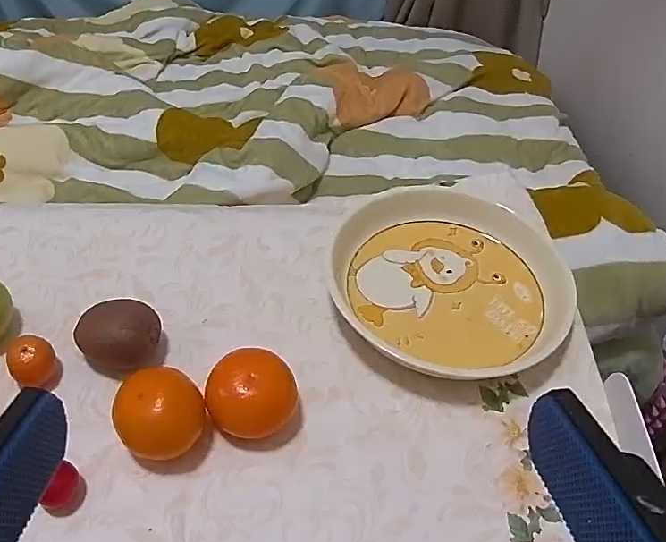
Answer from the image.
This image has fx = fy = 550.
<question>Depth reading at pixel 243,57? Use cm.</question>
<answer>112.1</answer>
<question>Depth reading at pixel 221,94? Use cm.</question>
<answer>101.3</answer>
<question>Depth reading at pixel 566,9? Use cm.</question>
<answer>119.5</answer>
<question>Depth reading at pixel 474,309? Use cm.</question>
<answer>42.3</answer>
